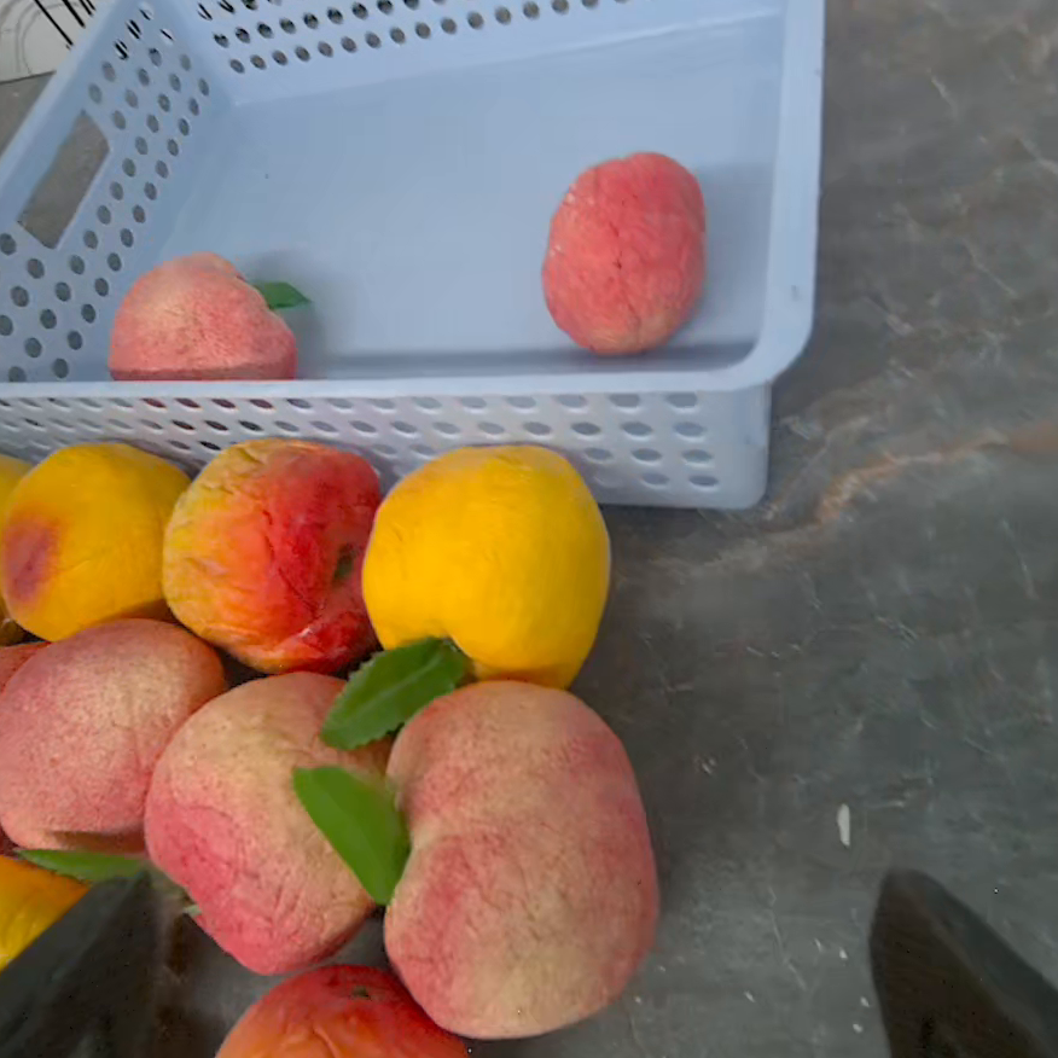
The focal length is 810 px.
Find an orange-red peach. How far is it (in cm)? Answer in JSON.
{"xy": [528, 894], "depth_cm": 16.9}
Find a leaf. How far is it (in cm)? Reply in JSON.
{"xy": [350, 808], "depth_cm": 17.3}
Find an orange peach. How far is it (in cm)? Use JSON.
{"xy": [100, 698], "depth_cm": 22.1}
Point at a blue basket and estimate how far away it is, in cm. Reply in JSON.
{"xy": [350, 83], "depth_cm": 44.4}
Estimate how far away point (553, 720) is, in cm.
19.3
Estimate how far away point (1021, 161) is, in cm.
29.1
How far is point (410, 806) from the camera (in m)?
0.186
